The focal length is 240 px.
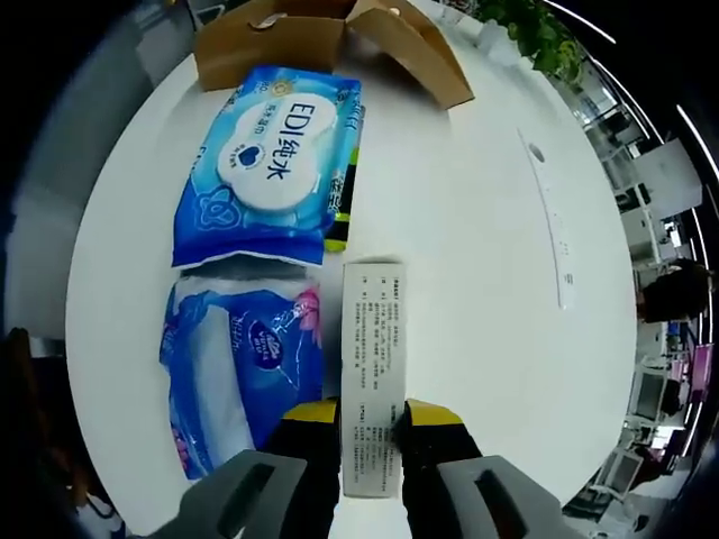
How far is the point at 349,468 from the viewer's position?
82 millimetres

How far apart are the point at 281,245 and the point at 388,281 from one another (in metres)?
0.06

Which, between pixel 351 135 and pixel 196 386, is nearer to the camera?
pixel 196 386

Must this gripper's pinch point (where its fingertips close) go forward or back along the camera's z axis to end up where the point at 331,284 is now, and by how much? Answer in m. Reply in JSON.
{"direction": "forward", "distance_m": 0.031}

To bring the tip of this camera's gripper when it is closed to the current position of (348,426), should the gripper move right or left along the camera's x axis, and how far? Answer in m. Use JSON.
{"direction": "left", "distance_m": 0.020}

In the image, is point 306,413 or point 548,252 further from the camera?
point 548,252

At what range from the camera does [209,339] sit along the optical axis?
0.08 meters

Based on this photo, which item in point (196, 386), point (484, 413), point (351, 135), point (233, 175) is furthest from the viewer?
point (484, 413)

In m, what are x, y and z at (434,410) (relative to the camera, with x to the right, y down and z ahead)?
(0.028, 0.053, 0.091)

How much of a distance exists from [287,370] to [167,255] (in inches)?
5.28

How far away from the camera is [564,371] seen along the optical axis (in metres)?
0.22

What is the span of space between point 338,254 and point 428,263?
0.07 meters

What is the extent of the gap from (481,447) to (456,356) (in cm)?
10.4

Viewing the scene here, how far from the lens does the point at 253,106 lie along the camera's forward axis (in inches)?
5.01

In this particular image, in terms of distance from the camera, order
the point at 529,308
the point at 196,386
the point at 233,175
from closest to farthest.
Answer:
the point at 196,386 → the point at 233,175 → the point at 529,308

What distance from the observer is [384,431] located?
0.294 ft

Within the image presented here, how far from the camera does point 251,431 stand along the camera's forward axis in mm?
77

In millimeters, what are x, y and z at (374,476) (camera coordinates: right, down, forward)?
(2, 83, 81)

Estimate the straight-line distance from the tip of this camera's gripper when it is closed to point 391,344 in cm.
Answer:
3.8

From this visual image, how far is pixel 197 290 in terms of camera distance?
0.315ft

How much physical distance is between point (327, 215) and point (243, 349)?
3.30 inches

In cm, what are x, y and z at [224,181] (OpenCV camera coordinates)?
(-9.2, -6.8, 11.8)

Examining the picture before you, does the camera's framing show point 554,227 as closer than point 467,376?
No

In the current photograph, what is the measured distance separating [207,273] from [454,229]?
7.74 inches

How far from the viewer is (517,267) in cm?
20.9

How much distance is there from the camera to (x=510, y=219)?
0.22 meters

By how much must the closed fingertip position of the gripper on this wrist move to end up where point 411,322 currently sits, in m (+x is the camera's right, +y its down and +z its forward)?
(0.019, -0.030, 0.042)
